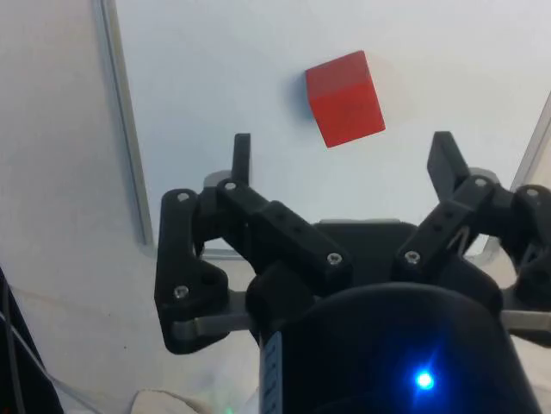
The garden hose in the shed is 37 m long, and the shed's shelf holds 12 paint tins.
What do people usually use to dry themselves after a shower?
A towel
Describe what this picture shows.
A black robot gripper with its fingers open is held above a white board with a red block on it.
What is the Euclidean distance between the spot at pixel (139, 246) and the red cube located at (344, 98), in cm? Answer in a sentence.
The distance is about 30.8 centimetres.
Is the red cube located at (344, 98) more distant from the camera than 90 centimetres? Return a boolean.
False
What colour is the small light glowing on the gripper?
Blue
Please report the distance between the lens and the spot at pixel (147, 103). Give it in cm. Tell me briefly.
Looks like 45.9 centimetres.
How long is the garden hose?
37 m
